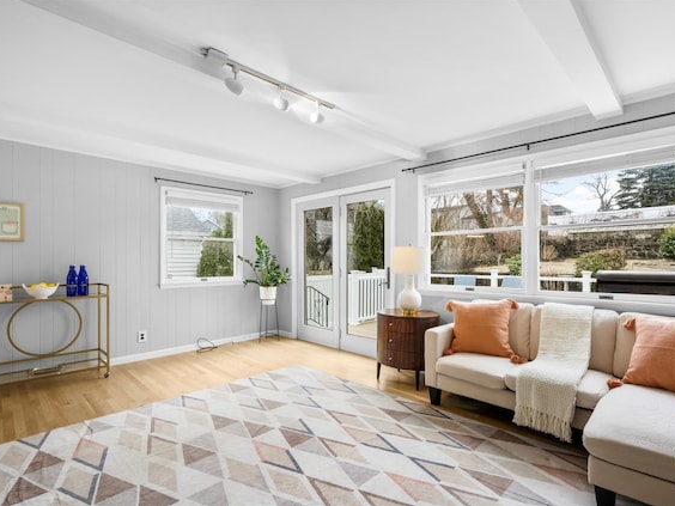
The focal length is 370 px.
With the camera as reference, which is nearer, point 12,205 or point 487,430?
point 487,430

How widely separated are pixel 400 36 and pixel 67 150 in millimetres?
3820

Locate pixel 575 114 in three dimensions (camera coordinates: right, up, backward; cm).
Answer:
(198, 116, -299)

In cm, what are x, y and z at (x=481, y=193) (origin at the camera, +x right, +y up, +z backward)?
(150, 62, -374)

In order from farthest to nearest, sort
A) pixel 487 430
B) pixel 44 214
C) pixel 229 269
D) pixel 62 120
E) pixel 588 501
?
pixel 229 269 > pixel 44 214 > pixel 62 120 > pixel 487 430 > pixel 588 501

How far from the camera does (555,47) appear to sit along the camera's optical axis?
1.94 metres

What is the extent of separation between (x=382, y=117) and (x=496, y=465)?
2713 millimetres

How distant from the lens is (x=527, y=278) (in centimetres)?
334

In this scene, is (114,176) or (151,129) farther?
(114,176)

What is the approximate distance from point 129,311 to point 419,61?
13.6 feet

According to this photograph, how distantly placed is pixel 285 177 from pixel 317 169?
46 cm

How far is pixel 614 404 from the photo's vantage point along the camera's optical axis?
199 cm

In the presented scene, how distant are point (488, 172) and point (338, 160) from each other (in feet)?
5.91

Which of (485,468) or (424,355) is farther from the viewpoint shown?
(424,355)

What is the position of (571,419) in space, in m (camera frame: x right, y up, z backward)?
(1.48, -1.05, -2.27)

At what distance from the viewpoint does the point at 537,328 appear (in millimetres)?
2971

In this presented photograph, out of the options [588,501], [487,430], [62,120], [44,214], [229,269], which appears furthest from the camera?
[229,269]

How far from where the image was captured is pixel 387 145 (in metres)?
3.61

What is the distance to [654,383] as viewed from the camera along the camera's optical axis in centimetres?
219

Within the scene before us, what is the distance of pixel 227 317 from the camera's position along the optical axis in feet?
17.6

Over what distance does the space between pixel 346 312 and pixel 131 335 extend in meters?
2.65

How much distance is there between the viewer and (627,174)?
2.88 metres

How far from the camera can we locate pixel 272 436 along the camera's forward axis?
101 inches
